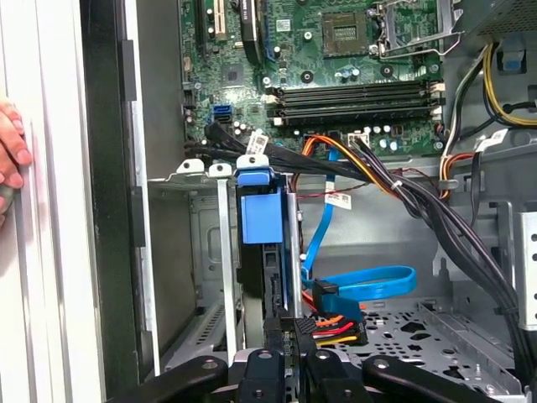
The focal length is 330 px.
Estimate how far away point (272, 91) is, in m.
0.305
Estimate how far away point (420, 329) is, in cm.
27.7
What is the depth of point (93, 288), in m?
0.352
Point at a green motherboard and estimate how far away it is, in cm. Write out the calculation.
Location: (317, 41)
Opposite edges: (183, 78), (440, 78)
Size in pixels = 440 - 183 = 257 px
True size ≈ 24.4 cm
Distance = focal length · true size / size in pixels = 330 · 24.4 / 257 = 31.3 cm
